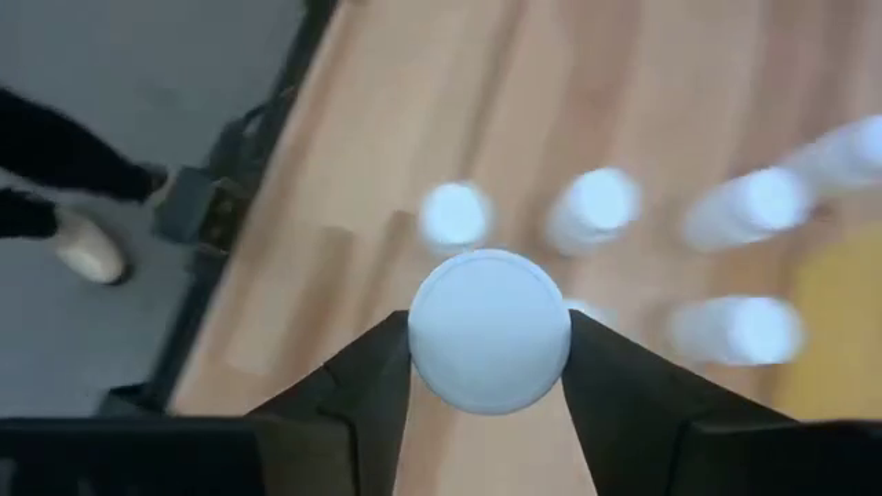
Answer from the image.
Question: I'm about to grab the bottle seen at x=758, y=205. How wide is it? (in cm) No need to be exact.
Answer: About 4 centimetres.

